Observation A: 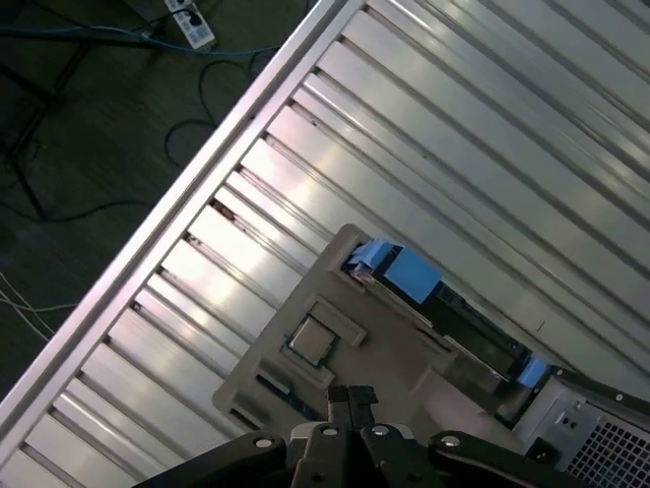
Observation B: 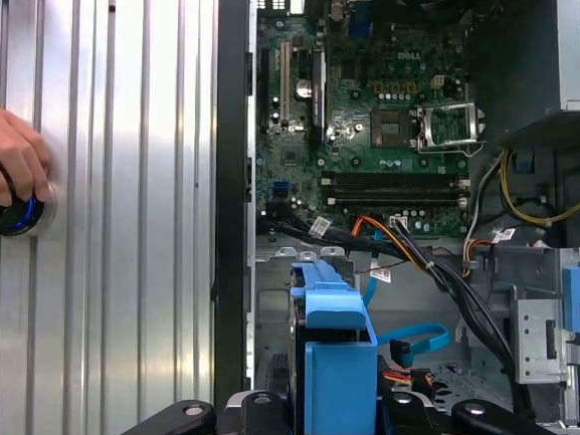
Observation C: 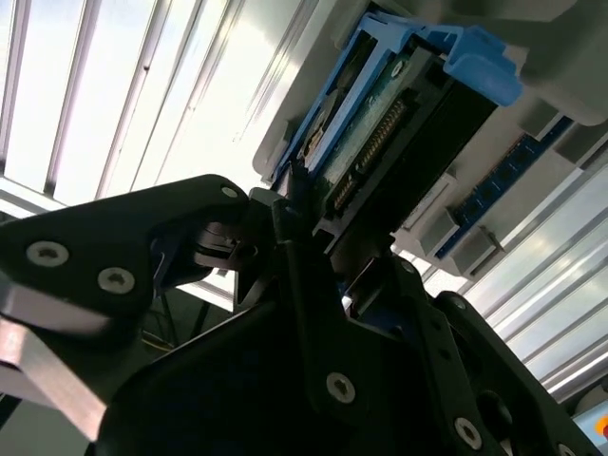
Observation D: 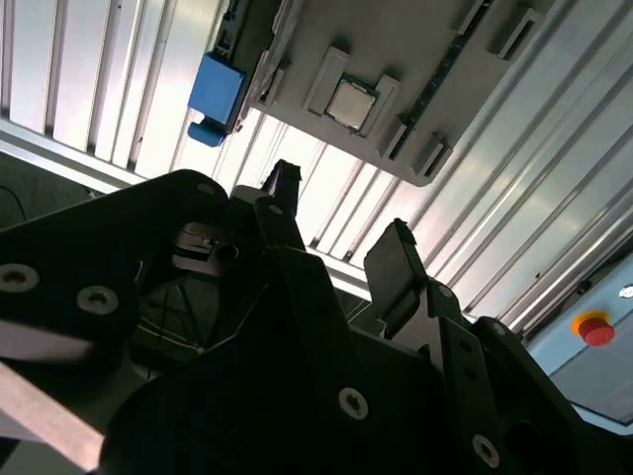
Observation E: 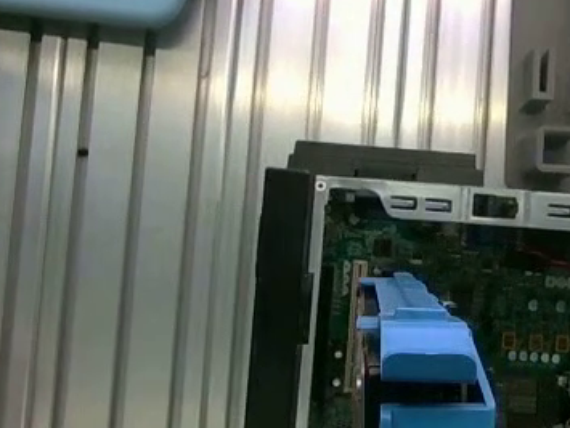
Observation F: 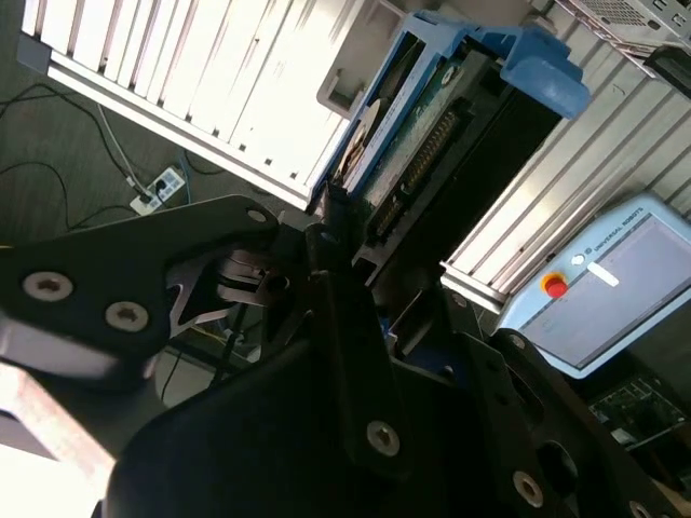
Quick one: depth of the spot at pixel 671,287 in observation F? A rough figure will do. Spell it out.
Sixty-five centimetres.

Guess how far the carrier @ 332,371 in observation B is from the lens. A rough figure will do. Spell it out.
Eleven centimetres.

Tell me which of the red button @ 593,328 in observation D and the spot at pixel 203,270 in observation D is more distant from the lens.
The red button @ 593,328 in observation D.

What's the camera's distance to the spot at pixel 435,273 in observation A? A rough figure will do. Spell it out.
Twenty-two centimetres.

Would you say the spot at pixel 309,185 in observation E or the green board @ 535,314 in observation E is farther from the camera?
The green board @ 535,314 in observation E.

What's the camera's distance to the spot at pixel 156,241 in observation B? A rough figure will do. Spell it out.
Forty-five centimetres.

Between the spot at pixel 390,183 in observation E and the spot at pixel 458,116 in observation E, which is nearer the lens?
The spot at pixel 390,183 in observation E.

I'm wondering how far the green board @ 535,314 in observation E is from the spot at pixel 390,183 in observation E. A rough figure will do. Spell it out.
Twenty centimetres.

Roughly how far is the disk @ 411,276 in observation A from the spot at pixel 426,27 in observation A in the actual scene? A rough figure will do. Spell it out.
Twenty-nine centimetres.

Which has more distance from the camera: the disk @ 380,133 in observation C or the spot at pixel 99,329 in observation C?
The disk @ 380,133 in observation C.

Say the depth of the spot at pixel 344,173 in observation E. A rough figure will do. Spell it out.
Twenty-nine centimetres.

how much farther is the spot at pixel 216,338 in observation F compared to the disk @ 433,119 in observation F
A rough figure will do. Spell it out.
One hundred sixty-two centimetres.

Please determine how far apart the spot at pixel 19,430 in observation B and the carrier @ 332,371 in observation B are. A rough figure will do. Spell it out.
Forty-eight centimetres.

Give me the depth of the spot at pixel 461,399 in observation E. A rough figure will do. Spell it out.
Eleven centimetres.

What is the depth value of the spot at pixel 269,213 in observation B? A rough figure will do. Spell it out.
Forty-two centimetres.

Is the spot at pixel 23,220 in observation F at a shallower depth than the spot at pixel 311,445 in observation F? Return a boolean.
False

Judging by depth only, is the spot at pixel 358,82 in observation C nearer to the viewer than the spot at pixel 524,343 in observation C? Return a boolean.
True

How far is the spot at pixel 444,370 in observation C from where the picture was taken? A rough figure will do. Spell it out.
Eight centimetres.

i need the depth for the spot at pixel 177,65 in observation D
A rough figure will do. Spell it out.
Thirty-three centimetres.

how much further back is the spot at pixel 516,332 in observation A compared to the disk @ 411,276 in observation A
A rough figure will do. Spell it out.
Sixteen centimetres.

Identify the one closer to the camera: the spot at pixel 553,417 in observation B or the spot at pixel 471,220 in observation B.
The spot at pixel 553,417 in observation B.

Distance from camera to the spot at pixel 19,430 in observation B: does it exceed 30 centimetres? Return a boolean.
True

